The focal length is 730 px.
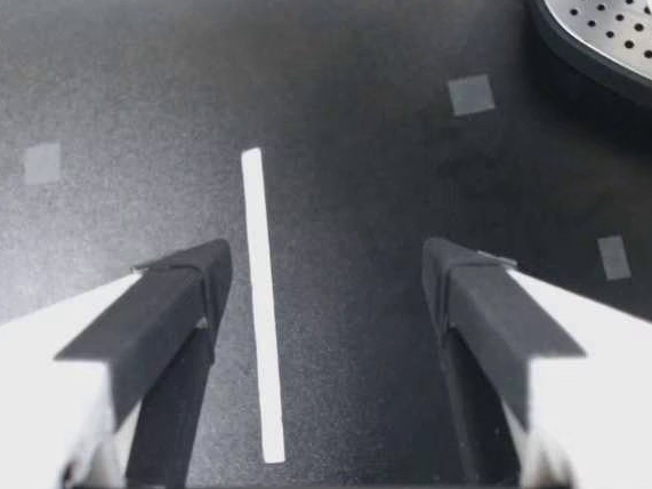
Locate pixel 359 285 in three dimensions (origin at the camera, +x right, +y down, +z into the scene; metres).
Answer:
(0.015, 0.018, 0.327)

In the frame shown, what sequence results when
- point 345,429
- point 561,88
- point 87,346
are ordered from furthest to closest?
point 561,88 > point 345,429 > point 87,346

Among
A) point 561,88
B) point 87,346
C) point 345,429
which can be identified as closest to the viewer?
point 87,346

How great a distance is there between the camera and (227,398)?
1.043ft

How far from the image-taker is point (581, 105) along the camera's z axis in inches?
13.44

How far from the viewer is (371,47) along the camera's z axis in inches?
14.39

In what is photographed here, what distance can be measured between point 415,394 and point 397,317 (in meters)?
0.035

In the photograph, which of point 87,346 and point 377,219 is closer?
point 87,346

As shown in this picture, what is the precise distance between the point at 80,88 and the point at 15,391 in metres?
0.343

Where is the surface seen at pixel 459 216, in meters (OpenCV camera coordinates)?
(0.061, -0.013, 0.331)

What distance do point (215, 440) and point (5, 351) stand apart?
0.250 metres

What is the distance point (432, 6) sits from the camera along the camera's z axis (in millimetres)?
369

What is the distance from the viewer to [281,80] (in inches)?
14.41

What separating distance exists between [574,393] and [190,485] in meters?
0.273

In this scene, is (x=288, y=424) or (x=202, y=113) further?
(x=202, y=113)

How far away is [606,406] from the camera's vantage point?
6.2 cm

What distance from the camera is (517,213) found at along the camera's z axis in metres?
0.328

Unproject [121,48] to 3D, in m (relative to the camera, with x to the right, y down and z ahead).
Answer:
(-0.108, -0.104, 0.384)

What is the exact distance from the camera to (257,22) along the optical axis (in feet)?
1.244

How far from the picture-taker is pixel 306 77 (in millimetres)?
365

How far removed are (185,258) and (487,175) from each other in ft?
0.807

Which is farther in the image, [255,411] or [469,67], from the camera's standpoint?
[469,67]

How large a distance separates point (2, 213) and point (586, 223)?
0.280 m
